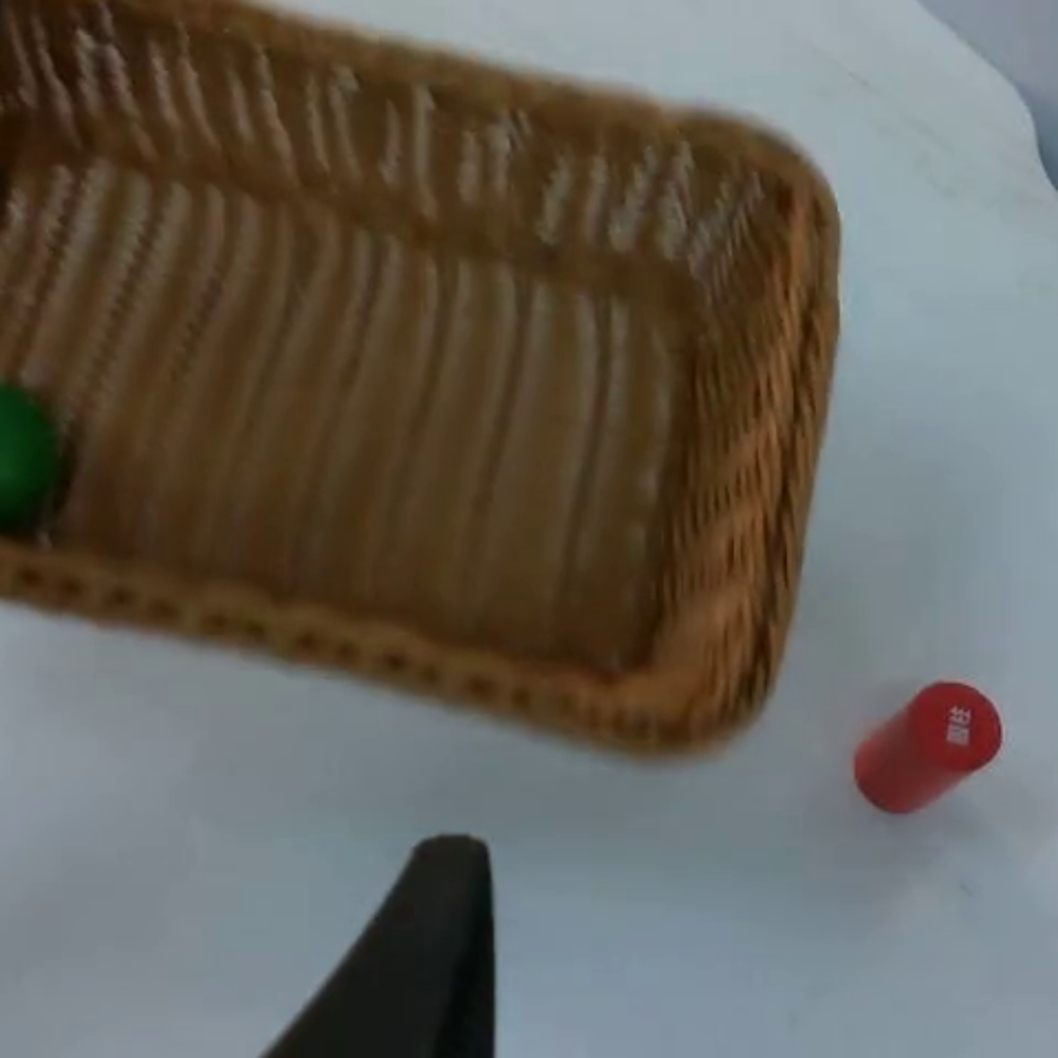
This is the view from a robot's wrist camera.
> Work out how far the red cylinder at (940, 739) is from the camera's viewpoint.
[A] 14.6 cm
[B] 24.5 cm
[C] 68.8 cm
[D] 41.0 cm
D
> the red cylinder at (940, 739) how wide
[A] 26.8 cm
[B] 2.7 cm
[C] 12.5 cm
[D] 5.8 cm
B
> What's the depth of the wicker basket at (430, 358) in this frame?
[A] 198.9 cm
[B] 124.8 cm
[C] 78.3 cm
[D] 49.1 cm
D
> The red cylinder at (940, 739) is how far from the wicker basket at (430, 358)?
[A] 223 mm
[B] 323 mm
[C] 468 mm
A
